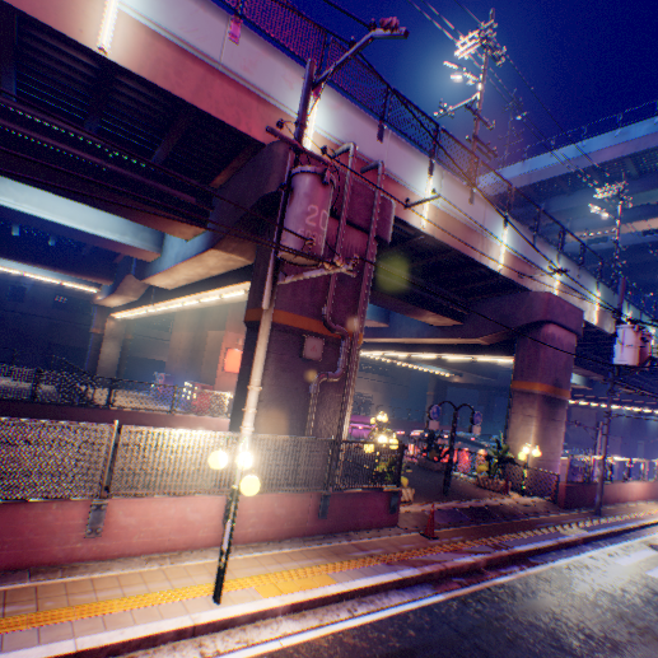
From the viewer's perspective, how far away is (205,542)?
7.47 meters

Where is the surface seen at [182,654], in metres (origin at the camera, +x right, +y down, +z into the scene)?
(-1.84, 4.10, 4.87)

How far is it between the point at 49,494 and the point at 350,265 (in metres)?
5.65

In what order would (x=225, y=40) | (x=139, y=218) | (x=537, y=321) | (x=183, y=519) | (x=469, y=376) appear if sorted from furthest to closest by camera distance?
1. (x=469, y=376)
2. (x=537, y=321)
3. (x=139, y=218)
4. (x=225, y=40)
5. (x=183, y=519)

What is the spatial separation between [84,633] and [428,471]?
16590 millimetres

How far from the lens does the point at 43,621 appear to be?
480cm

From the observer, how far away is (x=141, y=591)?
5786 mm

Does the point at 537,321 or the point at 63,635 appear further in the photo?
the point at 537,321

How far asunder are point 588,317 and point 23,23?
84.9 ft

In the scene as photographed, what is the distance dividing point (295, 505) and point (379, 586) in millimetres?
2359

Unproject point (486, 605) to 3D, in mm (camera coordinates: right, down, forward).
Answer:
(3019, 5289, 7459)

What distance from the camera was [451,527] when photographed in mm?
11333

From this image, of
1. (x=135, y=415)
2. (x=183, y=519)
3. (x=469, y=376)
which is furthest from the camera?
(x=469, y=376)

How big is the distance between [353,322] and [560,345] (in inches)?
509

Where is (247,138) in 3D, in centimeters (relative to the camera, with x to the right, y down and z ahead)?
(-208, -484, 1073)

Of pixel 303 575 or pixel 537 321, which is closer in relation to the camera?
pixel 303 575

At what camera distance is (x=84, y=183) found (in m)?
11.5

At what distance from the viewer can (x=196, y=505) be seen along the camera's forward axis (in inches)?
291

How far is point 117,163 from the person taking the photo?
11.9 meters

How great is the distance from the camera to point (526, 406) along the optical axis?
1857 centimetres

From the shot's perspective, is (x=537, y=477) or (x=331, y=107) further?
(x=537, y=477)

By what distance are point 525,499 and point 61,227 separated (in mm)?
21105

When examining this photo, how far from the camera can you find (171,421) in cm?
1751
